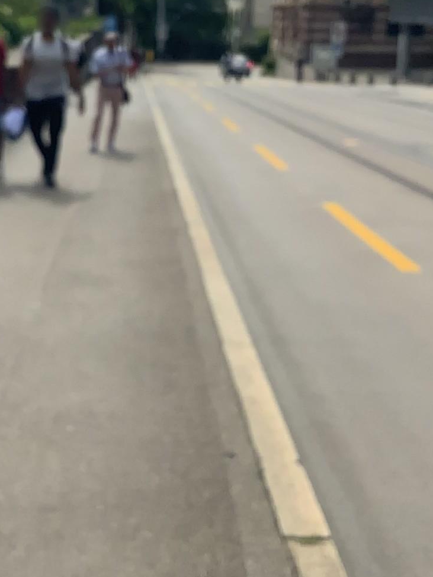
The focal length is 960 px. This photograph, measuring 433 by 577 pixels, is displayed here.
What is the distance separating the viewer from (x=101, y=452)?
327 centimetres

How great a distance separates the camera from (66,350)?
13.8ft

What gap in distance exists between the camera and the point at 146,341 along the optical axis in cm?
441

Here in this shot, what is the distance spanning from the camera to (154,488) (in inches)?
120

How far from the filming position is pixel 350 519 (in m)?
3.15

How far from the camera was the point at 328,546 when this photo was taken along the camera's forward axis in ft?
9.30

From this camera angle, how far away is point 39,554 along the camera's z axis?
8.65 ft

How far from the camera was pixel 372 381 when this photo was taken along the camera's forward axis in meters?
4.34
